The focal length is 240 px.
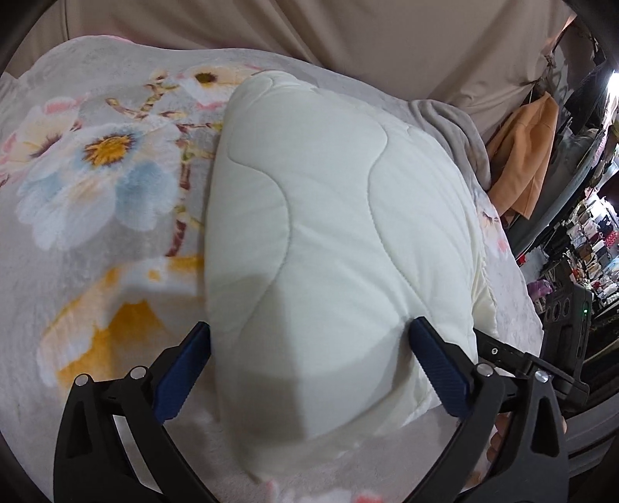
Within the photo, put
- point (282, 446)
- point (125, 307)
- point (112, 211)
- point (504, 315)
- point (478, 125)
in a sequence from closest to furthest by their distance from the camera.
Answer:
point (282, 446), point (125, 307), point (112, 211), point (504, 315), point (478, 125)

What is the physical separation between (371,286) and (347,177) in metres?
0.056

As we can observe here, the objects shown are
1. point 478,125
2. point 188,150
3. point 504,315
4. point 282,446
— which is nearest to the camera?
point 282,446

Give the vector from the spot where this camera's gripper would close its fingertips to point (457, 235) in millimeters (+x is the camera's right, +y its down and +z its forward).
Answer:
(102, -45, 11)

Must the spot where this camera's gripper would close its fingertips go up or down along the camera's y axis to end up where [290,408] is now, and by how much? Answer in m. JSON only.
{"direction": "down", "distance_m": 0.030}

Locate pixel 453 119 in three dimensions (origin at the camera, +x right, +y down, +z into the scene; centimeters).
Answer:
(39.9, -36.5, 49.4)

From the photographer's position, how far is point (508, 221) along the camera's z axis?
0.666 meters

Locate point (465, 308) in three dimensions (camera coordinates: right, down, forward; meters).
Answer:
(0.101, 0.038, 0.127)

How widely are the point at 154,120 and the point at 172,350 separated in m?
0.283

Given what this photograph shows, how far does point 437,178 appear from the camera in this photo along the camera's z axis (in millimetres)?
150

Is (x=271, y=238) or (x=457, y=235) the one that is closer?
(x=271, y=238)

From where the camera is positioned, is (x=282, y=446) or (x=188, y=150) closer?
(x=282, y=446)

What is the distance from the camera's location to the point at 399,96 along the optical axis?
1.771 ft

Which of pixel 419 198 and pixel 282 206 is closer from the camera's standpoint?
pixel 282 206

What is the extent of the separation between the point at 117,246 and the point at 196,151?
0.137 meters

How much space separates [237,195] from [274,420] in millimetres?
110

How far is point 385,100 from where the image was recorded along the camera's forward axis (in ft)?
1.625

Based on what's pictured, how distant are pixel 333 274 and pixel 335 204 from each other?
0.034 metres

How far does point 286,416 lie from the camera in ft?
0.266

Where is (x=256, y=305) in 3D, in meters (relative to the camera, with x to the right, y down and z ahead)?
(-0.021, 0.022, 0.093)

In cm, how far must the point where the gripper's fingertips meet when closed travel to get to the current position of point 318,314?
4.1

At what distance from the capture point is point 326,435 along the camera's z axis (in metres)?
0.085

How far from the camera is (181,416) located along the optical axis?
100 mm

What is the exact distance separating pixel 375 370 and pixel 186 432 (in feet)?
0.383

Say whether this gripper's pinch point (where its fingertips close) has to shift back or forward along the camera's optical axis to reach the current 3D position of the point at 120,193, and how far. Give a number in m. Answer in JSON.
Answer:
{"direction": "forward", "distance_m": 0.027}

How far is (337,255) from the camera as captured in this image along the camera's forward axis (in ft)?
0.333

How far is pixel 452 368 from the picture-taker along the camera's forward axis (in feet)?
0.220
